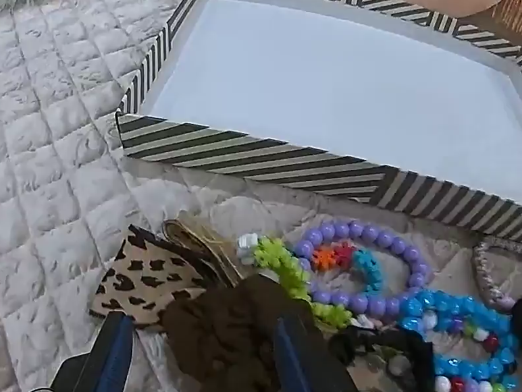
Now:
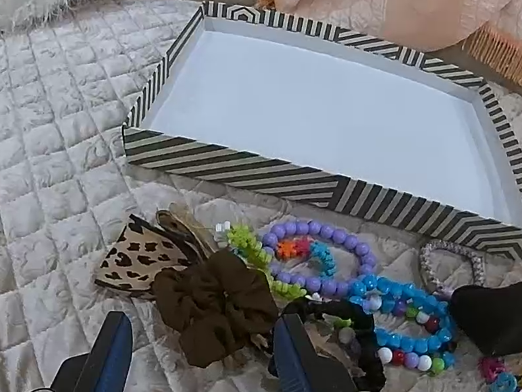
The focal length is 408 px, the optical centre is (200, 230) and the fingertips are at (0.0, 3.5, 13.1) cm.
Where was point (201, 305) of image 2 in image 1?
[228, 345]
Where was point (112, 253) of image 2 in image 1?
[110, 274]
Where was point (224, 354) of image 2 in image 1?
out of view
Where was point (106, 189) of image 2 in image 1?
[102, 190]
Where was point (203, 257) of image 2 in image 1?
[224, 279]
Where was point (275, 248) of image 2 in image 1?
[311, 258]
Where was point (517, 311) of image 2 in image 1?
out of view
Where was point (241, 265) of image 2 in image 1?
[275, 290]
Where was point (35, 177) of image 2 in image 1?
[17, 179]
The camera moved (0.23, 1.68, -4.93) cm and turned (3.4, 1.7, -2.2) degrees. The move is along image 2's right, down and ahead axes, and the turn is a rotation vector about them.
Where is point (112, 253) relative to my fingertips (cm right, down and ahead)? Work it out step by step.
Match in image 1: (110, 274)
Lens distortion: small
With the camera's turn undone = (110, 274) rotated by (-3.4, -1.7, 2.2) degrees = (94, 295)
Disparity in y = 295 - 253 = 42 px
Pixels from centre = 295 - 230 = 65 px
Depth = (focal length * move down - pixels from centre * move ahead) / disparity = (408 * 1.68 - 65 * (-4.93)) / 42 = (685.44 - (-320.45)) / 42 = 1005.89 / 42 = 23.9 cm
Right of the camera = (x - centre x) * depth / focal length = (112 - 200) * 23.9 / 408 = -5.2 cm
Down from the camera = (y - centre y) * depth / focal length = (253 - 230) * 23.9 / 408 = 1.3 cm
Offset = (right, down, depth) - fingertips = (-5.2, 1.3, 23.9) - (0.0, 3.5, 13.1) = (-5.2, -2.2, 10.8) cm
If I closed now, would that point be between the fingertips? no
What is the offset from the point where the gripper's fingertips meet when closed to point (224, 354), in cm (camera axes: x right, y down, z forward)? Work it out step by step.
Match in image 1: out of view, so can't triangulate
Depth by eye ≈ 18.1 cm
Right of the camera ≈ 1.1 cm
Down from the camera ≈ 5.7 cm
Offset = (right, down, depth) - fingertips = (1.1, 5.7, 18.1) - (0.0, 3.5, 13.1) = (1.1, 2.2, 5.0) cm
If I closed now, would that point be between the fingertips? no
